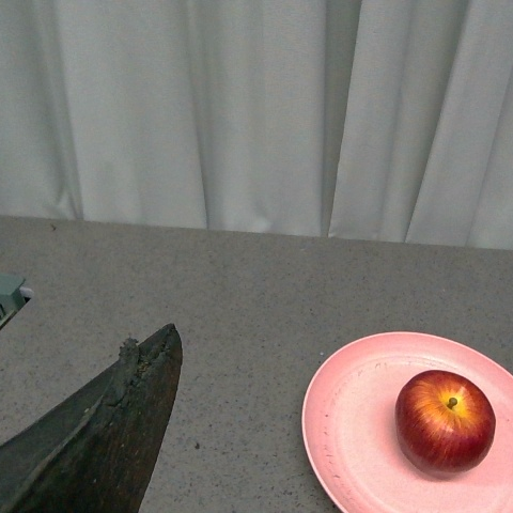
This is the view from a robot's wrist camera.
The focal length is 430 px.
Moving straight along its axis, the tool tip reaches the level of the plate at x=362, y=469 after 14.7 centimeters.
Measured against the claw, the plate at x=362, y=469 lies right.
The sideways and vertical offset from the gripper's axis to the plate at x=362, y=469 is 3.0 centimeters right and 26.8 centimeters down.
